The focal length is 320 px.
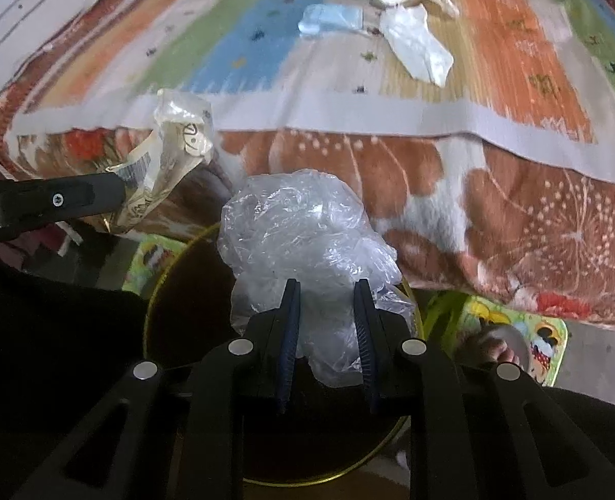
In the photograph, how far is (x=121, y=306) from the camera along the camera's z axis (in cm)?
32.0

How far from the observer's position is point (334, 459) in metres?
0.20

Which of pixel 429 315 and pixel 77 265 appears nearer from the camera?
pixel 429 315

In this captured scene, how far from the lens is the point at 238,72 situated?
28.3 cm

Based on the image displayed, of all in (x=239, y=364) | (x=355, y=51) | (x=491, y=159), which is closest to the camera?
(x=239, y=364)

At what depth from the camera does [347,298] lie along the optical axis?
0.392 ft

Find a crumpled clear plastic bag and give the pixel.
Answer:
(298,232)

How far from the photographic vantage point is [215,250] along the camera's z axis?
0.975ft

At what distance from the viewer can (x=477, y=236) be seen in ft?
0.77

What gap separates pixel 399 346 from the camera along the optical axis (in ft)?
0.26

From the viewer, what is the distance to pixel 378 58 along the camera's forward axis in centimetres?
25.0

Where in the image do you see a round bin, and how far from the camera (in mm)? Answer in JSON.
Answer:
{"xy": [165, 277], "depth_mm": 276}

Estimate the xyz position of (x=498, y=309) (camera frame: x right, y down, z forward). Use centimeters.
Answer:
(29.8, 10.3, 42.6)

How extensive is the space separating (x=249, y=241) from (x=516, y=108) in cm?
25.0

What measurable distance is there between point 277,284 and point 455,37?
323 mm

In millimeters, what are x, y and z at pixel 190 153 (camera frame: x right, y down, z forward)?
(-51, -40, 123)

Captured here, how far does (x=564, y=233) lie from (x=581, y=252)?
30 millimetres

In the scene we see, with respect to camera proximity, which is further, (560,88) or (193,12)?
(193,12)

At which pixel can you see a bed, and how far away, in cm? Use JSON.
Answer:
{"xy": [558, 216], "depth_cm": 19.4}

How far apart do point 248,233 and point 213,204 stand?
0.21 m
